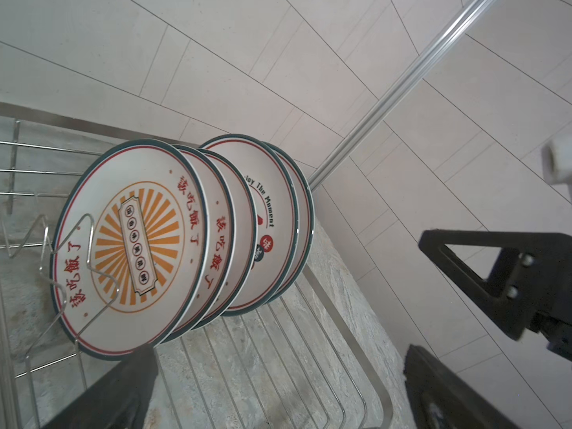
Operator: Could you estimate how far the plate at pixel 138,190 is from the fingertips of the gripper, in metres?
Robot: 0.223 m
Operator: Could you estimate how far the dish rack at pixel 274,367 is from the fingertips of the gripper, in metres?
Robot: 0.320 m
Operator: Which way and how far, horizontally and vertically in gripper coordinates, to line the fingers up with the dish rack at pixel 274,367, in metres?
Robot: left by 0.003 m, down by 0.266 m
